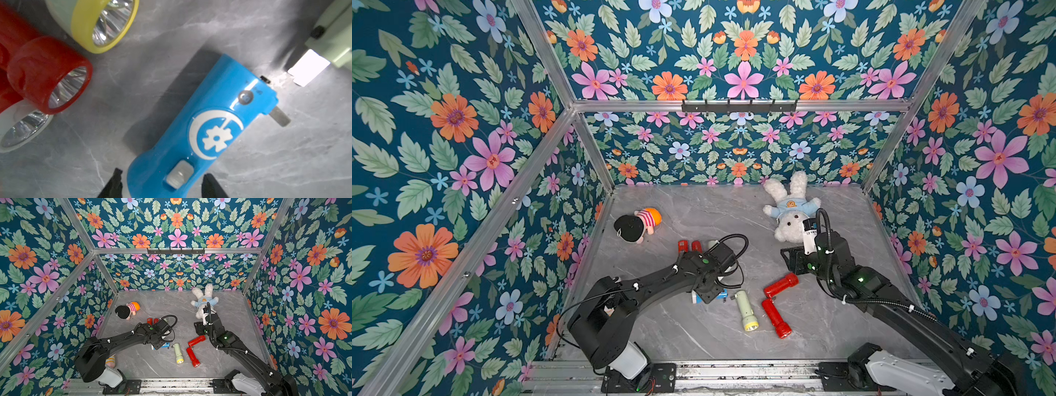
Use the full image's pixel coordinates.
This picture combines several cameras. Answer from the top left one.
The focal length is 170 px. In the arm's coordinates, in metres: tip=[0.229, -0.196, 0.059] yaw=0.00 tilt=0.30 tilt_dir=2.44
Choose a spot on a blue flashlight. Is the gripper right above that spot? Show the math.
Blue flashlight: pixel (206, 122)
Where the gripper would land: (169, 170)
Offset right in the image ≈ 0.021 m
Offset up in the image ≈ 0.030 m
Image right, in the arm's axes = (cos(yaw), sin(yaw)) = (cos(0.00), sin(0.00)) = (1.000, 0.000)
Image up, in the arm's axes = (-sin(yaw), cos(yaw)) = (0.000, 1.000)
Move = offset right · image right + offset up · image up = 0.021 · (1.000, 0.000) + 0.030 · (0.000, 1.000) = (0.021, 0.030) m
Target = tip + move = (0.229, -0.196) + (0.021, 0.030) = (0.250, -0.166) m
Length of the move = √(0.021² + 0.030²) = 0.037 m
Lined up (within 0.02 m)? 0.037 ≥ 0.02, so no
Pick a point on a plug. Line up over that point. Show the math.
Plug: pixel (280, 117)
Where the gripper would land: (169, 170)
Offset right in the image ≈ 0.071 m
Offset up in the image ≈ 0.023 m
Image right, in the arm's axes = (cos(yaw), sin(yaw)) = (cos(0.00), sin(0.00)) = (1.000, 0.000)
Image up, in the arm's axes = (-sin(yaw), cos(yaw)) = (0.000, 1.000)
Move = offset right · image right + offset up · image up = 0.071 · (1.000, 0.000) + 0.023 · (0.000, 1.000) = (0.071, 0.023) m
Target = tip + move = (0.229, -0.196) + (0.071, 0.023) = (0.300, -0.173) m
Length of the move = √(0.071² + 0.023²) = 0.075 m
Lined up to begin with (within 0.02 m)? 0.075 ≥ 0.02, so no
